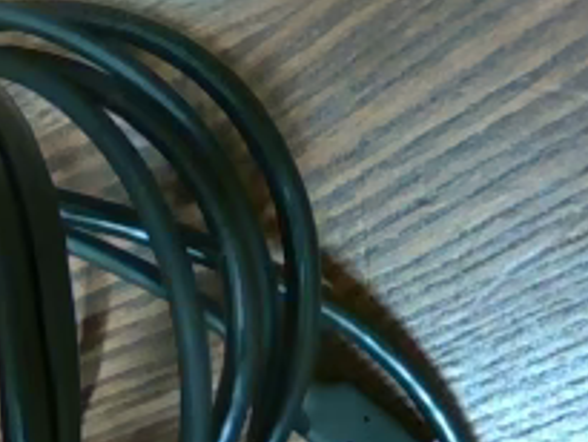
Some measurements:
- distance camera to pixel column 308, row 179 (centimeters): 14.9
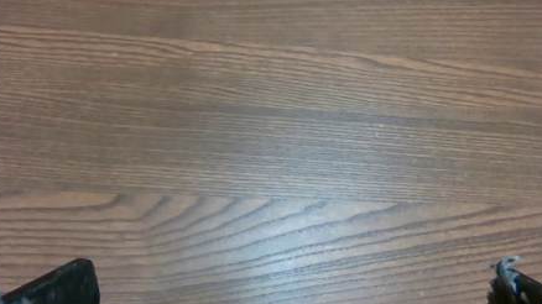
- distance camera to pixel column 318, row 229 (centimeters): 36.3
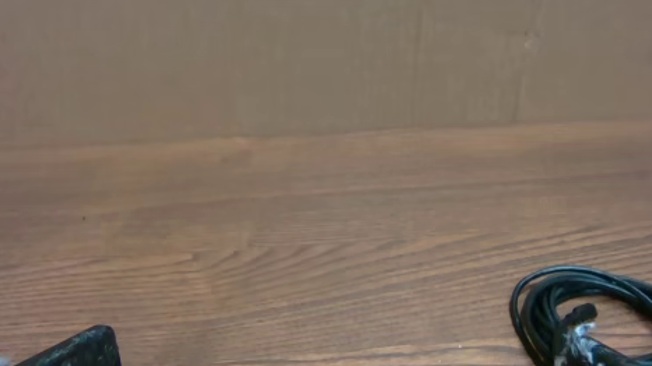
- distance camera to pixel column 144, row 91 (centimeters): 59.0
